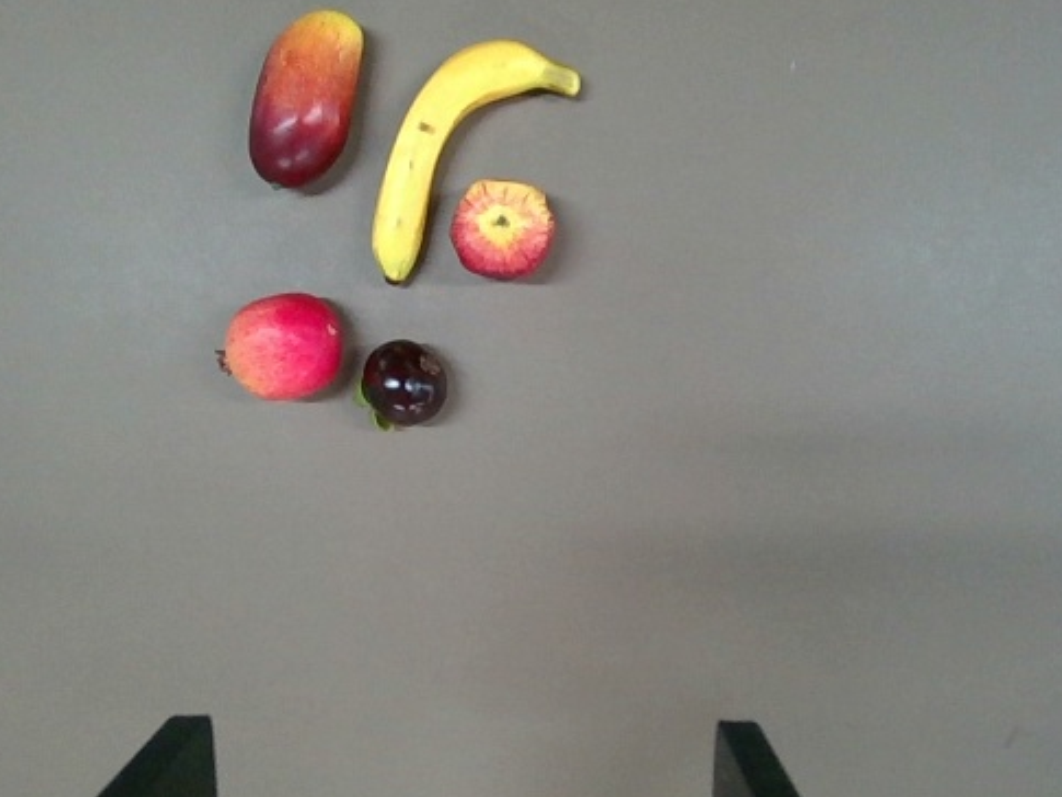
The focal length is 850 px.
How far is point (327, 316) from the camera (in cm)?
58.6
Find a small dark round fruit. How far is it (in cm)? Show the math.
Pixel: (406, 377)
Opposite edges: (402, 340), (402, 425)
Apparent size = 425 − 340 = 85 px
Actual size ≈ 5.9 cm
Depth = focal length × actual size ÷ apparent size = 850 × 5.9 ÷ 85 = 59.0 cm
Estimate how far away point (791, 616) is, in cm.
64.2
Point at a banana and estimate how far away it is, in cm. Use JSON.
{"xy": [493, 71], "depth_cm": 56.8}
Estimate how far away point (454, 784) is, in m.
0.674
